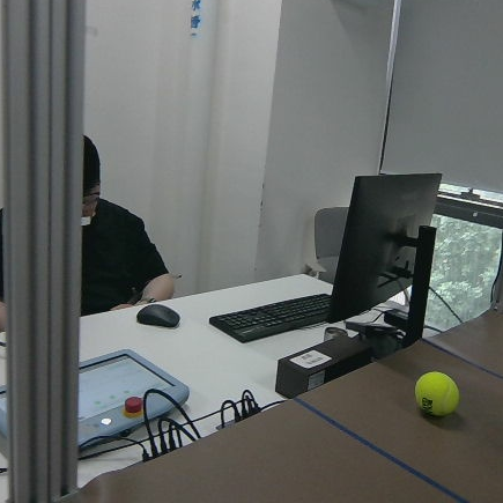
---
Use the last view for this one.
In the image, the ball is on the right.
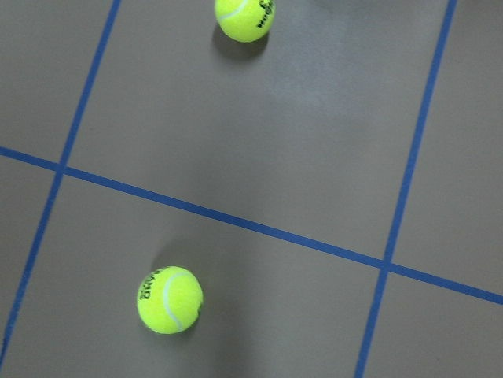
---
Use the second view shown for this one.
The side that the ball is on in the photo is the left.
